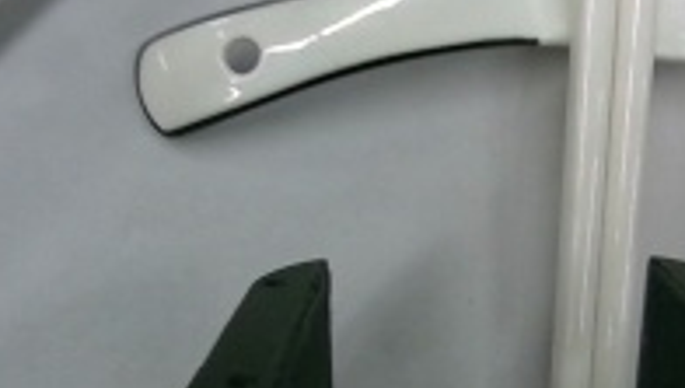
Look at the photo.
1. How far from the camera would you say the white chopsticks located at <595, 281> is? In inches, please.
Relative to the camera, the white chopsticks located at <595, 281> sits at a depth of 5.2 in.
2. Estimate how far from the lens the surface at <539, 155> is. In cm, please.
The camera sees the surface at <539, 155> at a depth of 13.8 cm.
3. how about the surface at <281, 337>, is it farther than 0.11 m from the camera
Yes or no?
No
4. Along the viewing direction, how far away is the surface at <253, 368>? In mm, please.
The surface at <253, 368> has a depth from the camera of 75 mm.
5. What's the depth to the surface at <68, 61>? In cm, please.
The depth of the surface at <68, 61> is 14.1 cm.
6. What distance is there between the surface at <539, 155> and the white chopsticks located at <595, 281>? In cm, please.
The vector from the surface at <539, 155> to the white chopsticks located at <595, 281> has a length of 2.5 cm.
